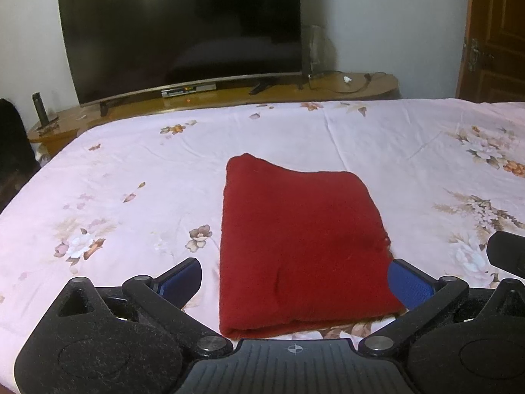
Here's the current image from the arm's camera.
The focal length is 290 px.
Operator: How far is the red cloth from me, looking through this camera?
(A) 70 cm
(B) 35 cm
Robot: B
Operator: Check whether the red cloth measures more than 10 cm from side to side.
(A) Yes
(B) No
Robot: A
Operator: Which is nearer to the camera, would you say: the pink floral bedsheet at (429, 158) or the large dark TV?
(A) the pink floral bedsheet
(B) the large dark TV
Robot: A
